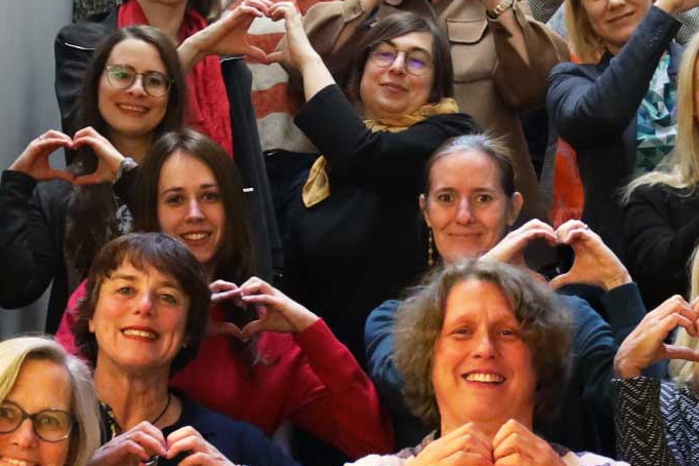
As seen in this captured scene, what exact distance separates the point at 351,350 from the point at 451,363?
1.03 meters

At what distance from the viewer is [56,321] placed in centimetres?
319

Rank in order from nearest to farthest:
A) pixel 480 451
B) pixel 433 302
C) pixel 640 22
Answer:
pixel 480 451 → pixel 433 302 → pixel 640 22

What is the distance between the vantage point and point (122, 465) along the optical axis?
239 centimetres

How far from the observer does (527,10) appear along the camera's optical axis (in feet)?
12.3

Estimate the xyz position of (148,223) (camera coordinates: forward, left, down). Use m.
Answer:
(3.09, 0.40, -0.02)

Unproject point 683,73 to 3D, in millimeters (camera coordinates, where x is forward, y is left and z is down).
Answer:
(3165, -689, -330)

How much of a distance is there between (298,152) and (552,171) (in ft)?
2.07

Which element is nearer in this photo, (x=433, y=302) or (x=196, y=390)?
(x=433, y=302)

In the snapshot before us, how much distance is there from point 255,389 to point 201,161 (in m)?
0.48

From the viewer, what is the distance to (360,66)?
3593 millimetres

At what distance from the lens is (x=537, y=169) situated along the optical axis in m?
3.93

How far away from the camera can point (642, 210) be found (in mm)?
3089

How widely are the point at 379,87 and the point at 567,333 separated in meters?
1.27

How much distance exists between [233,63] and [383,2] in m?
0.40

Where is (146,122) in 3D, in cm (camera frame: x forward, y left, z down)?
(336, 44, -24)

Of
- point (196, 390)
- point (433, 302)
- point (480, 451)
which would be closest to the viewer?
point (480, 451)

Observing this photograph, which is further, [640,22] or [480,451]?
[640,22]

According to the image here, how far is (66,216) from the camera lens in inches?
128

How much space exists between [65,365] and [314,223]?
1148 mm

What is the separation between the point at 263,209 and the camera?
341cm

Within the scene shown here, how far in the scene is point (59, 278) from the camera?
3250 millimetres

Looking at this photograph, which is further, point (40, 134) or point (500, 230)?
point (40, 134)
